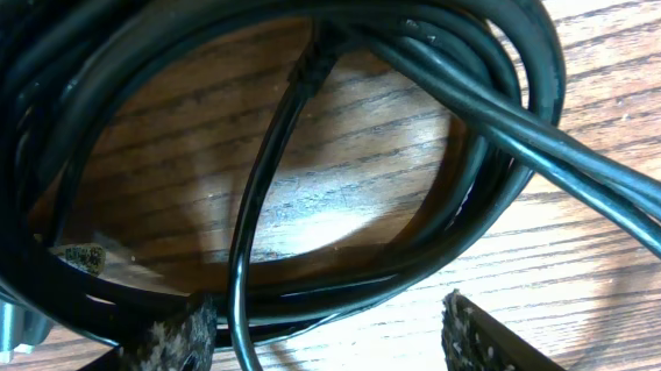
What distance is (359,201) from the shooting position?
10.1cm

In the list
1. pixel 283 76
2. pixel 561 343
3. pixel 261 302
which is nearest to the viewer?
pixel 283 76

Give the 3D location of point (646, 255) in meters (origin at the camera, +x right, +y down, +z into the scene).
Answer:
(0.100, 0.022, 0.118)

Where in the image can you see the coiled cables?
(473, 213)

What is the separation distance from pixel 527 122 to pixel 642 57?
0.049m

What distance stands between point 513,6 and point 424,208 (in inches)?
2.17

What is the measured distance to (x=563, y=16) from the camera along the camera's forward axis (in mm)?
85

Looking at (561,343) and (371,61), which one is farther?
(561,343)

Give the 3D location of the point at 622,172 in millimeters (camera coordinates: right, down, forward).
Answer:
(56, -2, 71)

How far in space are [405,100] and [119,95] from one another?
0.060 m

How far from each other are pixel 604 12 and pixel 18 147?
0.126 meters

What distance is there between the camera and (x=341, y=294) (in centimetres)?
10.8

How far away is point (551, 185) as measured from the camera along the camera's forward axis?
104mm

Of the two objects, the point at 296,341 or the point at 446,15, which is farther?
the point at 296,341

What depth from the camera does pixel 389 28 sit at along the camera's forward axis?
6.6cm

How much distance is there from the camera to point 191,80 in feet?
0.277

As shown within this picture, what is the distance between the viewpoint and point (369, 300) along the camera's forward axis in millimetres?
108

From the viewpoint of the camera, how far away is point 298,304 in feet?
0.354
